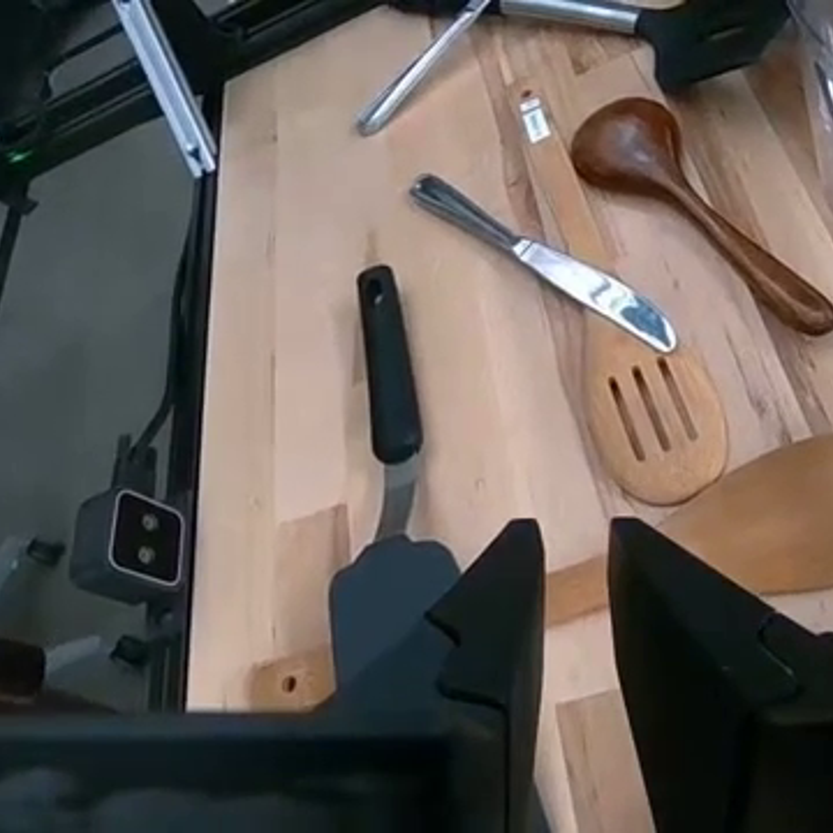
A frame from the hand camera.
**Question:** Please estimate how far the slotted wooden spatula at [651, 417] lies ahead of the gripper tips along its pointing axis. Measure in cm. Leave out the unit.
**Answer:** 22.2

**Question:** Do I correct left or right to get aligned with the slotted wooden spatula at [651, 417]?
**Answer:** right

